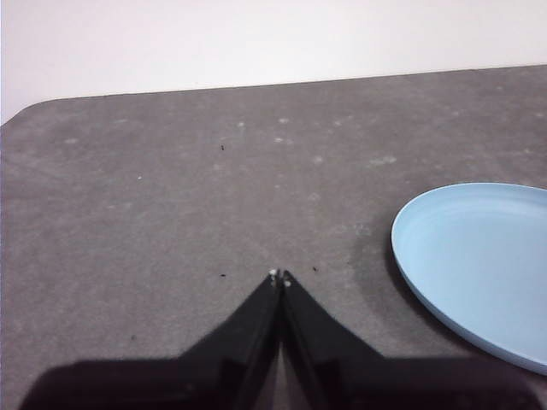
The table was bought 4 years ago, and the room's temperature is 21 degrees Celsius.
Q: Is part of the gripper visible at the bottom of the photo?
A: Yes, its dark, blurry fingers show at the bottom.
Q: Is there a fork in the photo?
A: No, there isn't.
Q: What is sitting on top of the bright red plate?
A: The plate is light blue rather than red, and nothing can be seen on it.
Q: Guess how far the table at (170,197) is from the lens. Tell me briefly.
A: 40.1 cm.
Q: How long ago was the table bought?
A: 4 years ago
